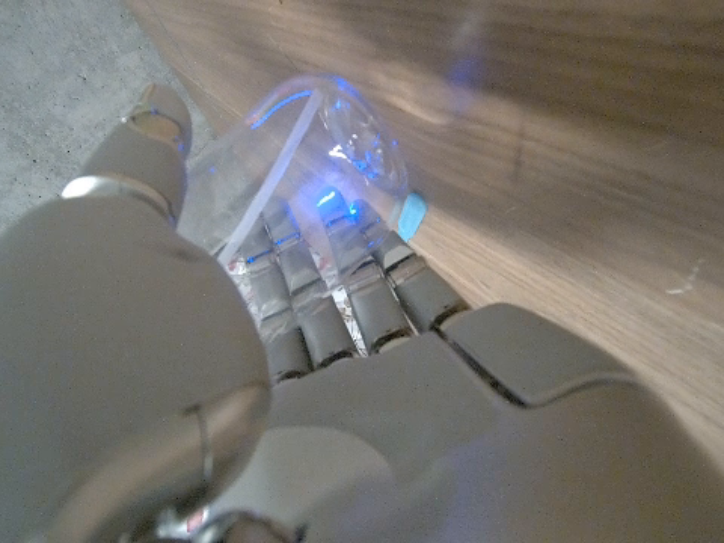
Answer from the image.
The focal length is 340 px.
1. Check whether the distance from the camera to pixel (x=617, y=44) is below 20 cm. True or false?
True.
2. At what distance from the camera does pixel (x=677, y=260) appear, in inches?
4.3 in.
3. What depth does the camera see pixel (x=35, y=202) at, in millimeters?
621 mm.
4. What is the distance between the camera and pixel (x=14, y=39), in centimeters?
50.7 cm.
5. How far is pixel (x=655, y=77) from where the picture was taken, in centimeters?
8.3 cm.
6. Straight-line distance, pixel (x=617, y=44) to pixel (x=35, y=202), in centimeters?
89.7 cm.
